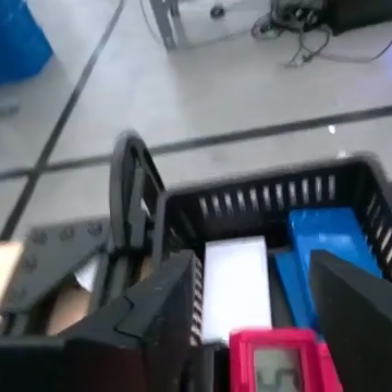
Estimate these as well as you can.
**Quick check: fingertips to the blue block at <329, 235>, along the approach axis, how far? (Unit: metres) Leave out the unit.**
0.060

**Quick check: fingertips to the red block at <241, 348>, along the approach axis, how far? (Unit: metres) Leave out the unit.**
0.013

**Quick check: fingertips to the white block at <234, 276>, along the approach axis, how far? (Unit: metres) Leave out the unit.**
0.056

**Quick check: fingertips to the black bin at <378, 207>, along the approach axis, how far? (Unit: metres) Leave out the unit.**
0.055

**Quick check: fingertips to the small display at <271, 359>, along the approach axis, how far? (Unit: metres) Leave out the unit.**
0.012

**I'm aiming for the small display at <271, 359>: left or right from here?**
right

